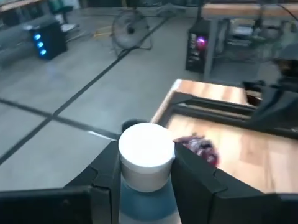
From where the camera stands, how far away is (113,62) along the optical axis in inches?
113.30

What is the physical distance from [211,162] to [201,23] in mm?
2431

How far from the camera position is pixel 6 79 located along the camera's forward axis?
8.716ft

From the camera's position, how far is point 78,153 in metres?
1.569

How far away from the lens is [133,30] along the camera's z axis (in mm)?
2941

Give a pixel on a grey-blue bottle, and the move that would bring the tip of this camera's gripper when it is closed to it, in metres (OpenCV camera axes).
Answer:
(146, 163), offset (-0.003, 0.003, -0.020)

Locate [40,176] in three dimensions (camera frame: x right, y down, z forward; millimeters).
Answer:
(-804, 474, 1413)

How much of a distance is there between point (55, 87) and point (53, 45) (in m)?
1.048

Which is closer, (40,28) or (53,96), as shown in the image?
(53,96)

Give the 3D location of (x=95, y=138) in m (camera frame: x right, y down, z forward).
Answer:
(-0.464, 0.227, 1.701)

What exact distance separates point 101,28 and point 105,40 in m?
0.593

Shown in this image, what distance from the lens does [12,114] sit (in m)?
2.022

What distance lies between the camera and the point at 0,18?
2629 mm

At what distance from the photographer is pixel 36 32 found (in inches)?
109.95

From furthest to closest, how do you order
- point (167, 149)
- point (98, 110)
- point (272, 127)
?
1. point (98, 110)
2. point (272, 127)
3. point (167, 149)

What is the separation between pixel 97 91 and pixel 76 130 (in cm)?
64.6

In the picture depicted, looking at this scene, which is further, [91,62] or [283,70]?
[91,62]

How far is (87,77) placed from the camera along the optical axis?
8.413 ft
